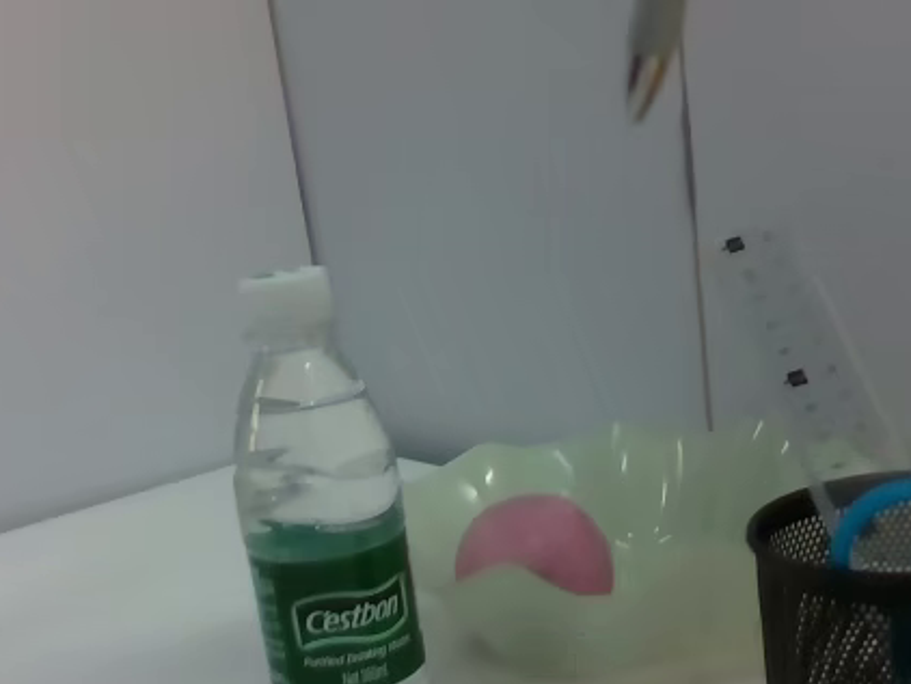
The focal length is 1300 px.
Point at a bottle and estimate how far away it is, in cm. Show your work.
Pixel: (316, 480)
Opposite edges: (242, 530), (402, 504)
Size in the image = √((402 - 242)² + (530 - 504)²) = 162 px
True size ≈ 5.8 cm
Depth = focal length × true size / size in the image = 1300 × 5.8 / 162 = 46.5 cm
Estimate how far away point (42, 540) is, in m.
0.84
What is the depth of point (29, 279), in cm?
86.0
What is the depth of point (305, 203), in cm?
95.1
